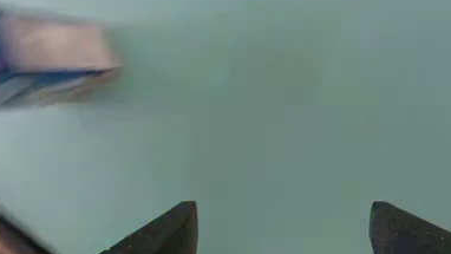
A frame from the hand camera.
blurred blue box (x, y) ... (0,58)
